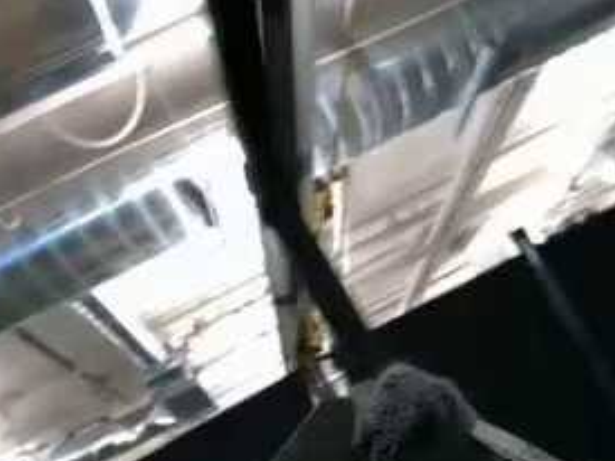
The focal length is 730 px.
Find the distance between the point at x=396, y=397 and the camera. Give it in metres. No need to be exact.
Roughly 0.10 metres.
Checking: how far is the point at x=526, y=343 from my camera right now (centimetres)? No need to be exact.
Roughly 161 centimetres.
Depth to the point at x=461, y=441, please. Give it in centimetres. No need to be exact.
Roughly 8 centimetres.
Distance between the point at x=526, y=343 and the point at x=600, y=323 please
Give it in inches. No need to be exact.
Roughly 7 inches.
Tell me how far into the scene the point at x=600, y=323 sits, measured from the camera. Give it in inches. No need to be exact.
Roughly 64 inches.
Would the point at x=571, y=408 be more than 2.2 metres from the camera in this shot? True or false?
False.
